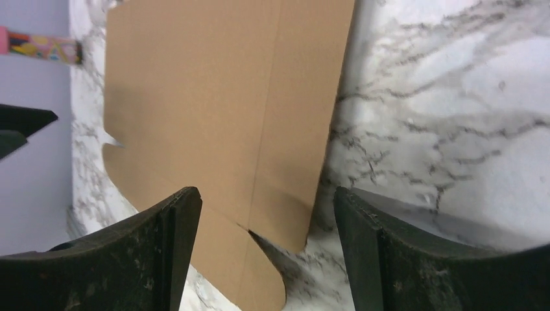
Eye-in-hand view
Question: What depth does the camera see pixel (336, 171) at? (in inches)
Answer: approximately 6.0in

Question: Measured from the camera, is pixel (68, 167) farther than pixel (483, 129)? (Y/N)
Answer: Y

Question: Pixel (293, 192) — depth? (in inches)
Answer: approximately 6.9in

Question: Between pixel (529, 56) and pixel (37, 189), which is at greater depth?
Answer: pixel (37, 189)

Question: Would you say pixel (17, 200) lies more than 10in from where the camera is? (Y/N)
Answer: Y

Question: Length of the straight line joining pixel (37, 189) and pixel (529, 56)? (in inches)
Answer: approximately 31.9in

